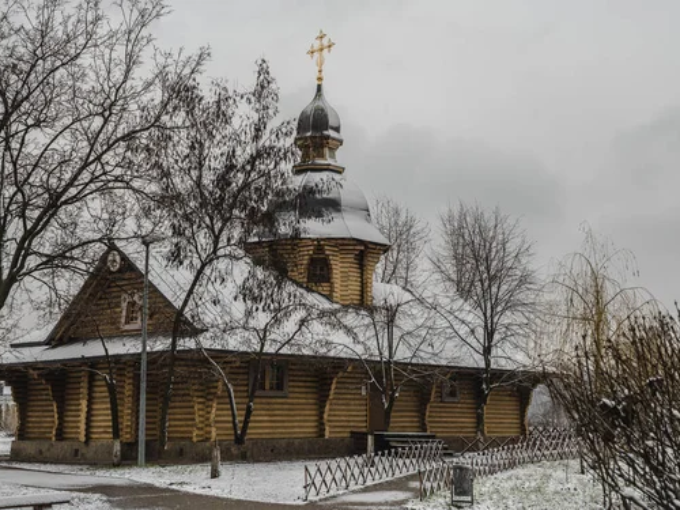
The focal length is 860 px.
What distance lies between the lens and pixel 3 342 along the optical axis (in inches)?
949

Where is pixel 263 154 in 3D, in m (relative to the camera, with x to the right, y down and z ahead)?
(-2.37, -3.10, 26.60)

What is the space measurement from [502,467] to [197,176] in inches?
493

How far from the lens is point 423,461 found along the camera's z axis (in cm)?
2576

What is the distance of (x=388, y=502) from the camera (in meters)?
17.9

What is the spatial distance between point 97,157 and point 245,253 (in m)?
9.71

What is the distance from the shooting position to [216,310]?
96.6ft

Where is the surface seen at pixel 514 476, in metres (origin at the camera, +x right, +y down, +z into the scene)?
(4.58, 5.81, 22.67)

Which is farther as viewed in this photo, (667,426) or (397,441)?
(397,441)

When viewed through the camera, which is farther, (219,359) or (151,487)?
(219,359)

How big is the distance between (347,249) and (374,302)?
281 cm

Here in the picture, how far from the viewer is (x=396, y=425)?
1327 inches

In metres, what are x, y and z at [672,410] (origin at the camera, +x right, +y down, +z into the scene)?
(3.08, 1.44, 8.04)

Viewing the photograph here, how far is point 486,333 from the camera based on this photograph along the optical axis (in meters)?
33.9

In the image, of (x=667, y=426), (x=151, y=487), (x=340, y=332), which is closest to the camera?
(x=667, y=426)

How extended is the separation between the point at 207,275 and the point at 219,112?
5366 millimetres

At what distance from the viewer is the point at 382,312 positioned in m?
31.9

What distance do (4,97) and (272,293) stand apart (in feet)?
39.5

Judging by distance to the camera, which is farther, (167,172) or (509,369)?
(509,369)

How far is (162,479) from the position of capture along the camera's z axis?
2185cm

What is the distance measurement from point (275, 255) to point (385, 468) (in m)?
7.69

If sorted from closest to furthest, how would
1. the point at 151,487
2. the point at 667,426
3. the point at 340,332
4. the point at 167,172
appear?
the point at 667,426, the point at 151,487, the point at 167,172, the point at 340,332

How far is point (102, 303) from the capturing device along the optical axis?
31.3 metres
